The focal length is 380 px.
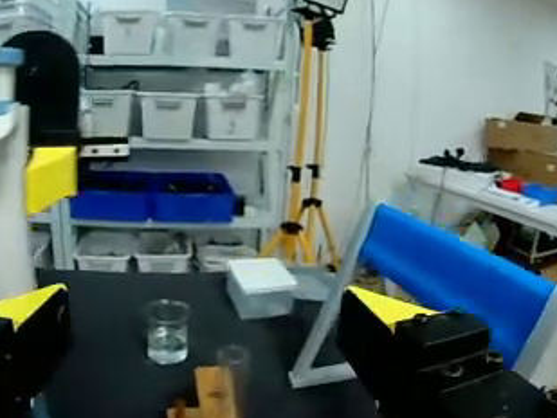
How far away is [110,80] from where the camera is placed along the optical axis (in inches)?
78.62

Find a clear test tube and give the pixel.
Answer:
(235, 402)

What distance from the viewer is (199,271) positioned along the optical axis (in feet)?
6.908

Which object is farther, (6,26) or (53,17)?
(53,17)

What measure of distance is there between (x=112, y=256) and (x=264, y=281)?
62.83 inches

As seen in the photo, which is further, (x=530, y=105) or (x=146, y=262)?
(x=530, y=105)

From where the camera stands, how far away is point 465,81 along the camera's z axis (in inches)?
115.00

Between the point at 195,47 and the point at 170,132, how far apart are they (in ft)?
1.505

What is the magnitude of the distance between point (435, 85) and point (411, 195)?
0.925m

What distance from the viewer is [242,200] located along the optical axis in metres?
2.072

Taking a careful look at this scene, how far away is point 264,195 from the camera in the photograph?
246.5cm

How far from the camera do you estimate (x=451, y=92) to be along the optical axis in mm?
2894

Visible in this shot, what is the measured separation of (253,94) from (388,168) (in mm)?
1488

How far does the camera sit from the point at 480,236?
2.660m

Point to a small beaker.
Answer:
[166,334]

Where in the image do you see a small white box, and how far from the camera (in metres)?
(264,283), 0.677 metres

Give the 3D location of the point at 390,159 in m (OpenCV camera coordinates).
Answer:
(0.870, -0.358, 2.838)

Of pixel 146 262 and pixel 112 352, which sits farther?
pixel 146 262

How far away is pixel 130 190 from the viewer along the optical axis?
6.581 ft

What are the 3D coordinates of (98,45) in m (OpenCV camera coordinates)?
(-0.970, -0.887, 1.771)
